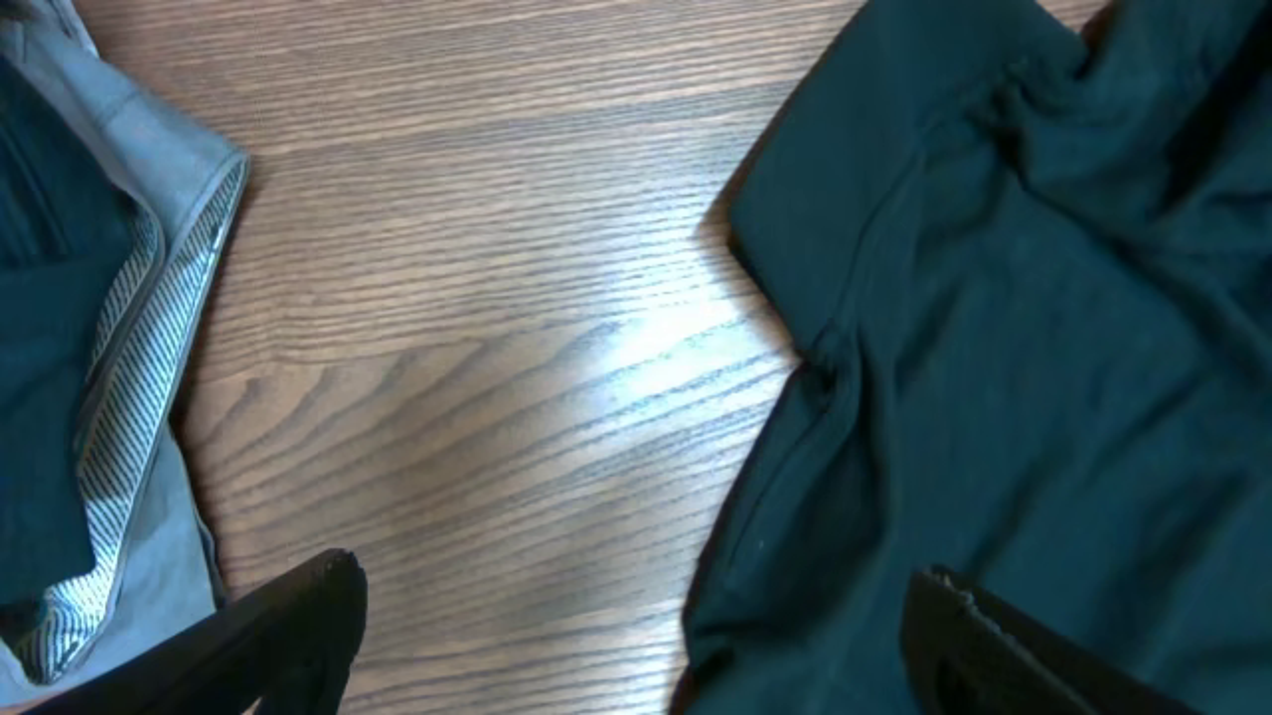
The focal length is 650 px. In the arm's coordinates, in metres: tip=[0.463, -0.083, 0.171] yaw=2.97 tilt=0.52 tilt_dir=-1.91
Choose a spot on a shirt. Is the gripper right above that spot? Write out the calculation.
Shirt: pixel (1034, 298)
Going straight down, the gripper lands at: (596, 462)
Gap right in the image ≈ 0.195 m
Gap up in the image ≈ 0.073 m
Image right, in the arm's axes = (cos(yaw), sin(yaw)) = (cos(2.97), sin(2.97)) = (-0.985, 0.171)
Image up, in the arm's axes = (-sin(yaw), cos(yaw)) = (-0.171, -0.985)
Move = gap right × image right + gap up × image up = 0.195 × (-0.985, 0.171) + 0.073 × (-0.171, -0.985) = (-0.205, -0.039) m
New position = tip + move = (0.463, -0.083) + (-0.205, -0.039) = (0.258, -0.122) m
Length of the move = √((-0.205)² + (-0.039)²) = 0.209 m
Lined up (within 0.02 m)? 0.209 ≥ 0.02, so no
